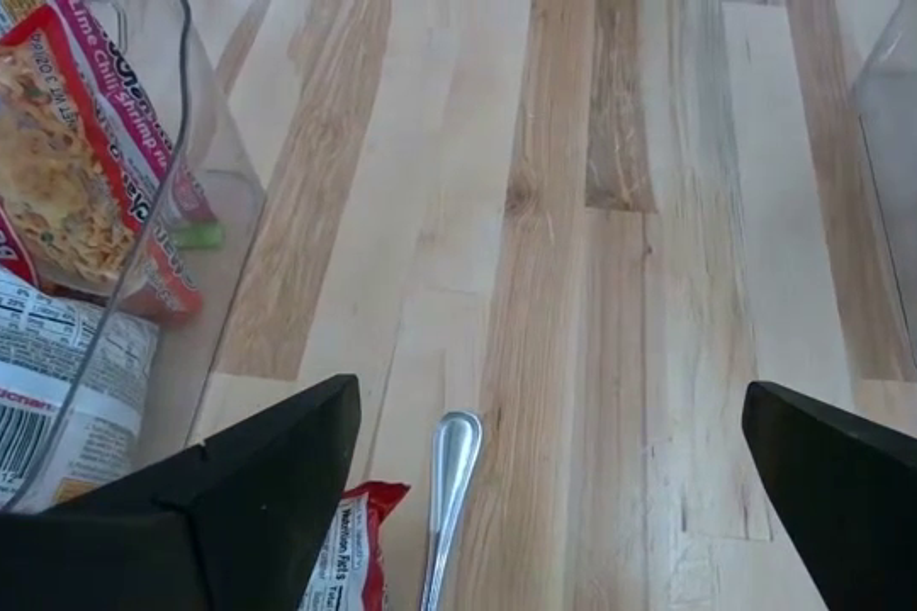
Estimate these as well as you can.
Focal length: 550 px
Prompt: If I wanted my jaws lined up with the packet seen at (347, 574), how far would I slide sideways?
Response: Roughly 62 mm to the left for the packet seen at (347, 574).

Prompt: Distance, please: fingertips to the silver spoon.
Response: About 150 mm from the silver spoon.

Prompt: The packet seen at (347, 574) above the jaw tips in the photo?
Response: No.

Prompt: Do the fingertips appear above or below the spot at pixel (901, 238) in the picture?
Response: The fingertips appear below the spot at pixel (901, 238) in the picture.

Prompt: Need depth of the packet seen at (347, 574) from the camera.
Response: It's about 180 mm away.

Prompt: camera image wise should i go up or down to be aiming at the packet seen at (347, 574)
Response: That's a move down.

